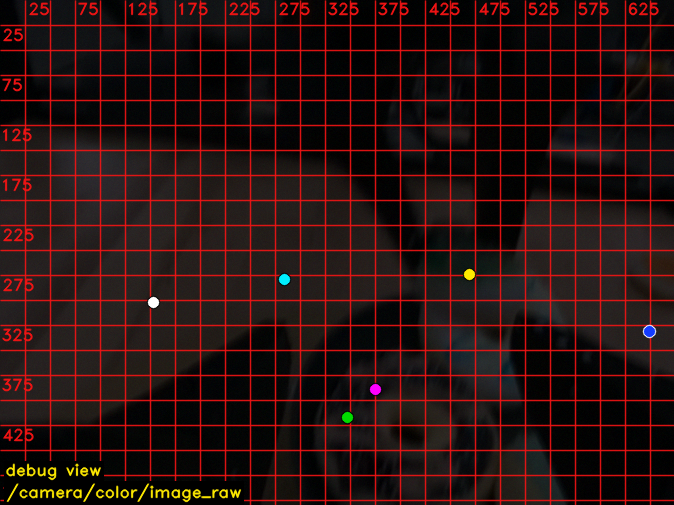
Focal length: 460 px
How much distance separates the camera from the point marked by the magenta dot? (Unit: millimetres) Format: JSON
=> {"result_mm": 208}
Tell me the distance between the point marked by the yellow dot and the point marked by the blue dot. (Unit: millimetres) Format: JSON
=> {"result_mm": 281}
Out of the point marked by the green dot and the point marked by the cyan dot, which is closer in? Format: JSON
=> {"result": "point marked by the green dot"}
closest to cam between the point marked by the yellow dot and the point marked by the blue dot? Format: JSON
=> {"result": "point marked by the yellow dot"}
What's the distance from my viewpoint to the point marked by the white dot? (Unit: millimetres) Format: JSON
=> {"result_mm": 293}
